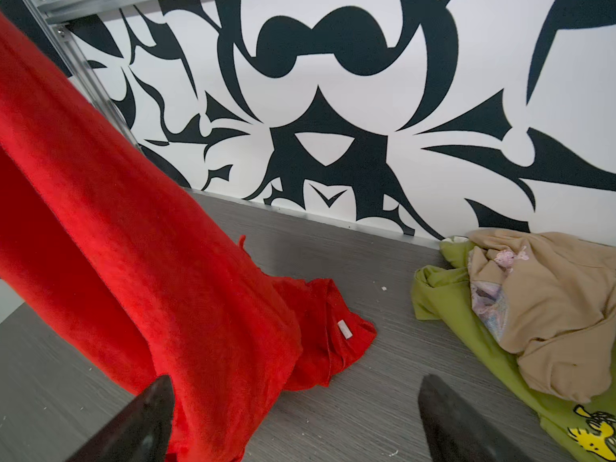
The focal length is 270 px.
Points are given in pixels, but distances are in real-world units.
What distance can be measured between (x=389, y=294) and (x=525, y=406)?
0.202 meters

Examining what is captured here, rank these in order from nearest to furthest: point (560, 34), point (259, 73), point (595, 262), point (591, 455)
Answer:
point (591, 455), point (560, 34), point (595, 262), point (259, 73)

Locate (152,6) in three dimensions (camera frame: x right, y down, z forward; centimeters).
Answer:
(-27.4, -37.1, 46.8)

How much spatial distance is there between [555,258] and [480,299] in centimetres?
11.2

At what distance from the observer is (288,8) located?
389 millimetres

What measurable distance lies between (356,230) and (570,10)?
1.259ft

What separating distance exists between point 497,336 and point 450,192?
0.752 feet

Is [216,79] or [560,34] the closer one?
[560,34]

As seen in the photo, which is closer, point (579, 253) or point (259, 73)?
point (579, 253)

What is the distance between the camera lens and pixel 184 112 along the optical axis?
0.608 metres

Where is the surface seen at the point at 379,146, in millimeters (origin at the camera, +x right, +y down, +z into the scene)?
(121, -135, 466)

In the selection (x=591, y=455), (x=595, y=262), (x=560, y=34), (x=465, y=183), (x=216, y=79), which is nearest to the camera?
(x=591, y=455)

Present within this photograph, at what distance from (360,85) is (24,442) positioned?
713 mm

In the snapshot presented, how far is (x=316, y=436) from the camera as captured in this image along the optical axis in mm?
339

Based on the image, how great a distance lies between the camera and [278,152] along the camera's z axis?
22.44 inches

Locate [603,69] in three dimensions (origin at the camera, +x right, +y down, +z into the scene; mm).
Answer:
(306, -156, 291)

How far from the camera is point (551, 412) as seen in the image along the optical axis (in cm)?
27.4

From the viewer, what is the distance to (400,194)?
0.507m

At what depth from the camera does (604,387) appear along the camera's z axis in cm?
26.0

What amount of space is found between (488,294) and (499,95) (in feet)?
0.779

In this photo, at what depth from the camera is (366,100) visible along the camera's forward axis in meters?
0.426

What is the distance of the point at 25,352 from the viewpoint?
48.4 cm

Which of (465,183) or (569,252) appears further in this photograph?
(465,183)
